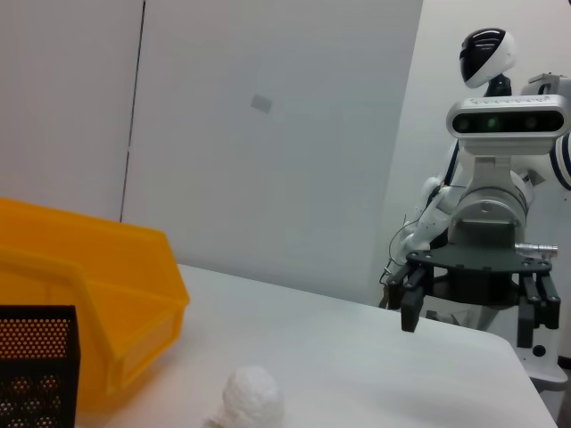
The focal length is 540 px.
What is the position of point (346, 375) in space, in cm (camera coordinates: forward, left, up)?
(56.3, -6.9, -16.5)

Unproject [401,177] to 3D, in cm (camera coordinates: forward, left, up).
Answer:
(253.3, -56.5, 18.0)

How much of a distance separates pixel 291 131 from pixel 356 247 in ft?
0.672

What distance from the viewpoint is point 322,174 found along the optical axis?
2.726 ft

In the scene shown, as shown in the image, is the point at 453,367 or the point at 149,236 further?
the point at 453,367

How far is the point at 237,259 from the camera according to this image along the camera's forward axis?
34.13 inches

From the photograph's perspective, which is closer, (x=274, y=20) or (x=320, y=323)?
(x=320, y=323)

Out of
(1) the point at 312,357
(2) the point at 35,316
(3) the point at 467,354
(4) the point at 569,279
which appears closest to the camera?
(2) the point at 35,316

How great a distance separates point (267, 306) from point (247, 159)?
0.245 meters

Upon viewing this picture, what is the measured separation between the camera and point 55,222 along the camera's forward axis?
1.768ft

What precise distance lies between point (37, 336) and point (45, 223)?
0.757 feet

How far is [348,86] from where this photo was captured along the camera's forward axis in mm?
808

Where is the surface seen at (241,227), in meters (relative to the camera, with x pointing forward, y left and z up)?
(0.861, 0.061, -0.018)

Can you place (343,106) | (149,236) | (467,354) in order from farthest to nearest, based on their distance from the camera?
(343,106), (467,354), (149,236)

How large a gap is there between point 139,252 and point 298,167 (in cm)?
37.0

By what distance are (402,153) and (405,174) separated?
0.315 feet

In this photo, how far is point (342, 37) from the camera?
31.51 inches

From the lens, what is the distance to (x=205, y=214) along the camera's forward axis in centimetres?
86.9

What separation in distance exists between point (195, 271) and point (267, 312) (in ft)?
0.564

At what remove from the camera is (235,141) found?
0.848 m

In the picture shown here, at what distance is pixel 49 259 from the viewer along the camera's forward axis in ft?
1.280

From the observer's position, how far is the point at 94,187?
804 mm
